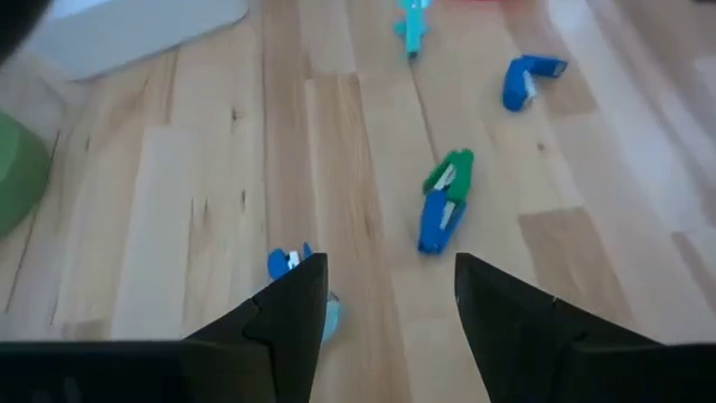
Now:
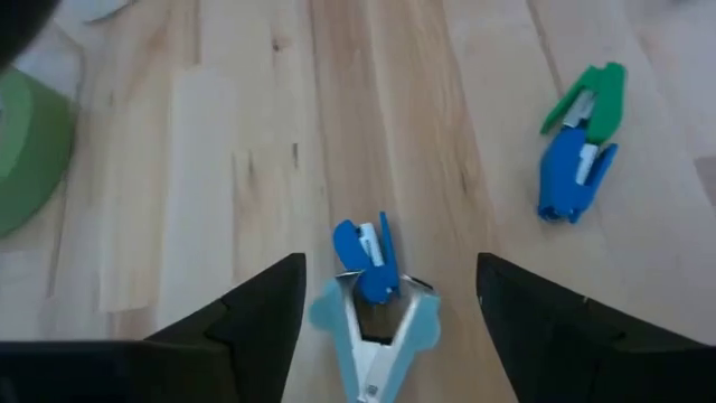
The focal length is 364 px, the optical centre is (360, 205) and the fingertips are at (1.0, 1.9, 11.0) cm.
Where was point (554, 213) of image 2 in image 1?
[424, 248]
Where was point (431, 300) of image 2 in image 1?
[334, 306]
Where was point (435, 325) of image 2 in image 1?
[334, 321]
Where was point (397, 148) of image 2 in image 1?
[321, 199]
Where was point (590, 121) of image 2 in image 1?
[450, 186]
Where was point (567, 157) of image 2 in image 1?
[436, 209]
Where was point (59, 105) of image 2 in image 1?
[39, 146]
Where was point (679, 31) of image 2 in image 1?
[511, 132]
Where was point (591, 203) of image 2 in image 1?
[448, 242]
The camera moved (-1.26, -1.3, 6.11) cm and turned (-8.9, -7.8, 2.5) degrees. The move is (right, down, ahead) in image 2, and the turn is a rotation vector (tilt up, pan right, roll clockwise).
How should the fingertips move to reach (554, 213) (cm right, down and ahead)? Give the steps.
Match in image 1: (424, 248)
Lens distortion: small
With the camera's turn undone = (424, 248) rotated by (8.9, 7.8, -2.5) degrees = (477, 188)
Disparity in x = 477 - 554 = -77 px
Pixels from centre = 477 - 360 = 117 px
Depth = (focal length * move right - pixels from centre * move ahead) / disparity = (364 * (-1.26) - 117 * 6.11) / (-77) = (-458.64 - 714.87) / (-77) = -1173.51 / (-77) = 15.2 cm
Right of the camera = (x - centre x) * depth / focal length = (554 - 360) * 15.2 / 364 = 8.1 cm
Down from the camera = (y - centre y) * depth / focal length = (213 - 205) * 15.2 / 364 = 0.3 cm
Offset = (right, down, depth) - fingertips = (8.1, 0.3, 15.2) - (1.0, 1.9, 11.0) = (7.1, -1.6, 4.2) cm
Would closing now pinch that exact spot? no
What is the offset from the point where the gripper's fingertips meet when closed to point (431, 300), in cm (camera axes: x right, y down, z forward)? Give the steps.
Match in image 1: (334, 306)
Lens distortion: small
With the camera's turn undone = (334, 306) rotated by (8.9, 7.8, -2.5) degrees = (387, 247)
Disparity in y = 247 - 300 = -53 px
Pixels from centre = 247 - 205 = 42 px
Depth = (focal length * move down - pixels from centre * move ahead) / disparity = (364 * (-1.3) - 42 * 6.11) / (-53) = (-473.2 - 256.62) / (-53) = -729.82 / (-53) = 13.8 cm
Right of the camera = (x - centre x) * depth / focal length = (431 - 360) * 13.8 / 364 = 2.7 cm
Down from the camera = (y - centre y) * depth / focal length = (300 - 205) * 13.8 / 364 = 3.6 cm
Offset = (right, down, depth) - fingertips = (2.7, 3.6, 13.8) - (1.0, 1.9, 11.0) = (1.7, 1.7, 2.8) cm
Would closing now pinch that exact spot? no
